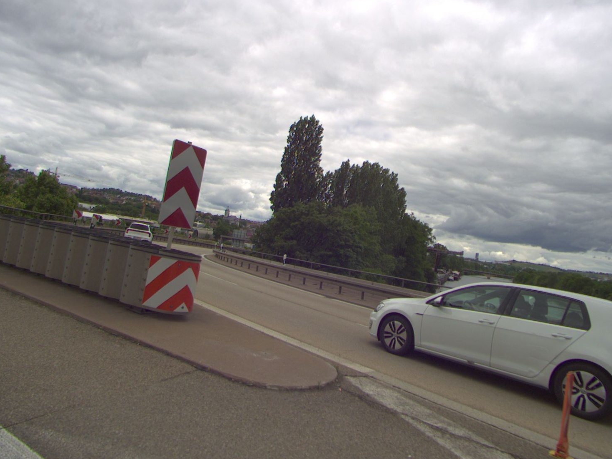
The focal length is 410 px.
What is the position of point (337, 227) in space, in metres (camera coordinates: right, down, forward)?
(3.05, -0.21, 39.47)

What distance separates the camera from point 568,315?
5.88 metres

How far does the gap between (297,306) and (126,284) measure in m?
5.92

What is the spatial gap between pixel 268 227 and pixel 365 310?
2753cm

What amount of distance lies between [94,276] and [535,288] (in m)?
6.48

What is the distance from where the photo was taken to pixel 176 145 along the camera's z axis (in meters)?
5.92

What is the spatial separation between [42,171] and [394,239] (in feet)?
183

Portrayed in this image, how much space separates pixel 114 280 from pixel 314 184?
41.6 meters

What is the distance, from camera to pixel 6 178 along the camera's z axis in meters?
27.5

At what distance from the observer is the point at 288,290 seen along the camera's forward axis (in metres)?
16.4

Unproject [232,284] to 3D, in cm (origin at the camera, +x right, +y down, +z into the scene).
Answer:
(-254, 183, 1421)

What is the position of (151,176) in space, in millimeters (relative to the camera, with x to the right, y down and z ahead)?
(-2161, -710, 5835)

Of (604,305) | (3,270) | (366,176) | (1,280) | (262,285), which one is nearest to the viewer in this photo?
(604,305)

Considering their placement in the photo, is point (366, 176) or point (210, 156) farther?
point (366, 176)

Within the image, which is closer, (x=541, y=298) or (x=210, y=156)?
(x=541, y=298)

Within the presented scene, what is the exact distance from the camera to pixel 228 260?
98.7ft

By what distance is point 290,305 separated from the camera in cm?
1110

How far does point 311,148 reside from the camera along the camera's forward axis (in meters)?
48.0

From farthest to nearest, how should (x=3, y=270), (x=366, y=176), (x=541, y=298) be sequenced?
(x=366, y=176) > (x=3, y=270) > (x=541, y=298)

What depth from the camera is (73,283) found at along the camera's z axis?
6.59m

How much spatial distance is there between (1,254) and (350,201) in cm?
5674

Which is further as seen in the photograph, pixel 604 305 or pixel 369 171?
pixel 369 171

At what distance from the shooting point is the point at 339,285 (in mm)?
16975
